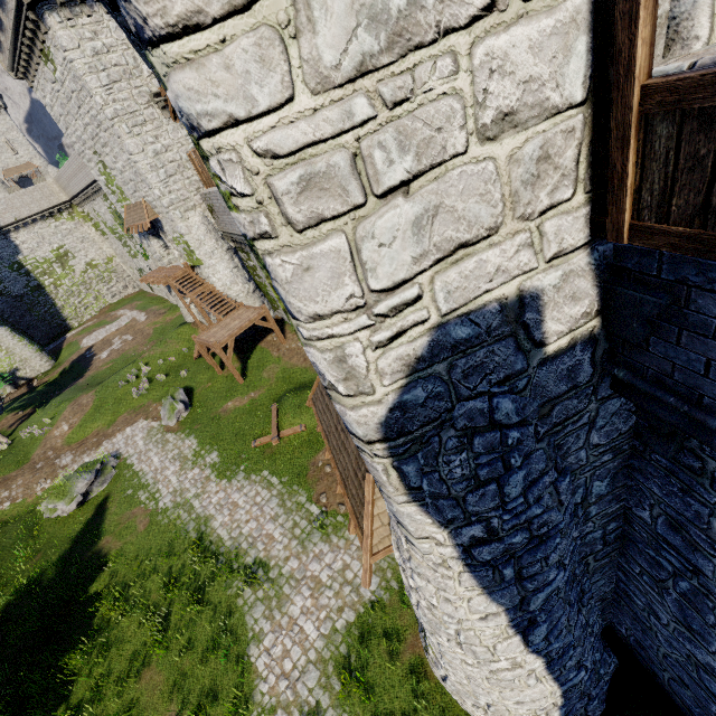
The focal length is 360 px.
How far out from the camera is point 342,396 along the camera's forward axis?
3.10m

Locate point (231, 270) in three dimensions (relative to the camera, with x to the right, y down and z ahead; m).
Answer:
(-8.94, -6.18, 25.20)

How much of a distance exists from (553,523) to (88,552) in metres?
19.6

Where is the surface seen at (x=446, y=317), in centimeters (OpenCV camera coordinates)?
(72, -33, 290)

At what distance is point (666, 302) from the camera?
283 centimetres

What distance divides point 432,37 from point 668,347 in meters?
3.02

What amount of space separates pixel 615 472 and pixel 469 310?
399cm

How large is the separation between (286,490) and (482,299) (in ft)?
46.4

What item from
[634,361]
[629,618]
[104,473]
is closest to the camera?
[634,361]

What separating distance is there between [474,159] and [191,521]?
57.6 ft

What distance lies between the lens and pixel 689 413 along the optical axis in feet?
10.2

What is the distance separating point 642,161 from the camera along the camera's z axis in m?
2.34

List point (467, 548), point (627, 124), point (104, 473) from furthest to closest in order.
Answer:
1. point (104, 473)
2. point (467, 548)
3. point (627, 124)

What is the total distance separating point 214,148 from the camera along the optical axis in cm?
204

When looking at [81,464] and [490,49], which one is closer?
[490,49]

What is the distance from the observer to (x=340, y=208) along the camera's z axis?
7.41 feet

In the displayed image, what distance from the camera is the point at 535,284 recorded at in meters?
3.04

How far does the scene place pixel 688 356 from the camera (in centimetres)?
295

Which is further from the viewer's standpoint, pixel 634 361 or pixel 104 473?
pixel 104 473

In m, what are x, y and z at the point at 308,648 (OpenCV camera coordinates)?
(-1.43, 8.32, 10.27)

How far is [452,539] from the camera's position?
168 inches

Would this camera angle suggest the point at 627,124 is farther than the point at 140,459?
No

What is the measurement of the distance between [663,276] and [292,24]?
3107mm
